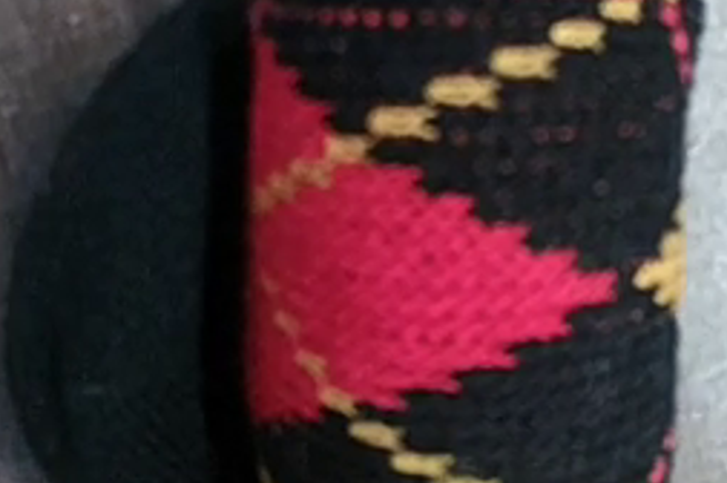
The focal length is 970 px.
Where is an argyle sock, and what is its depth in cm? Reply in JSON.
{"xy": [464, 119], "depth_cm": 6.1}
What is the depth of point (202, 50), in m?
0.086
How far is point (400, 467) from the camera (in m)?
0.064
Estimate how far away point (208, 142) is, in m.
0.086
